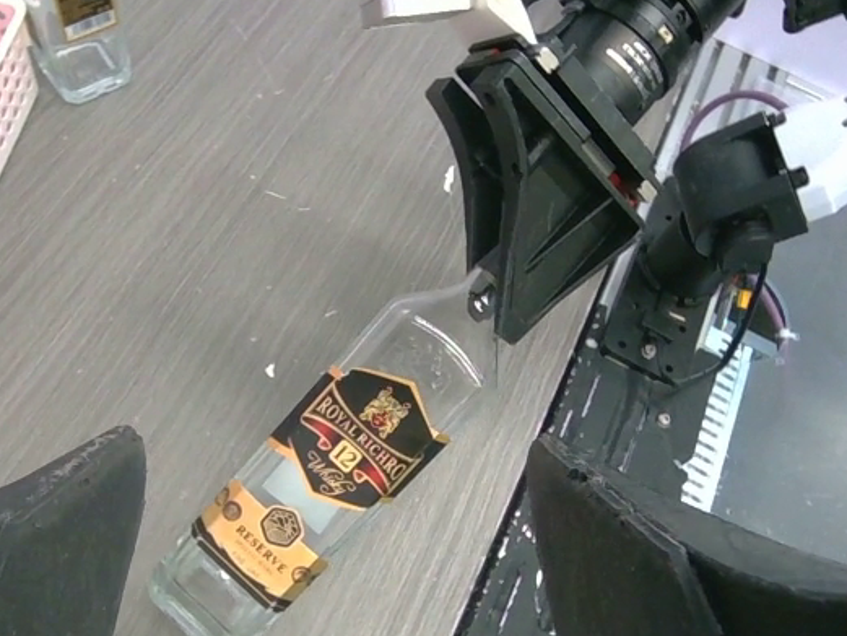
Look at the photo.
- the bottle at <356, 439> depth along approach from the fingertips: 9.7 cm.
